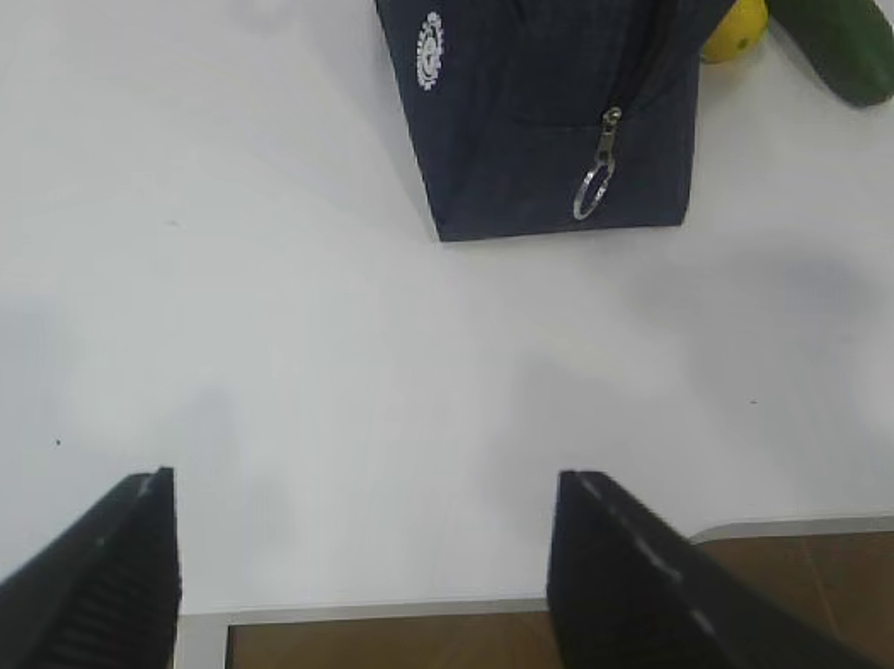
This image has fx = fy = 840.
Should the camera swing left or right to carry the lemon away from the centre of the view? Left
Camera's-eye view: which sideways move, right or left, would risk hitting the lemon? Right
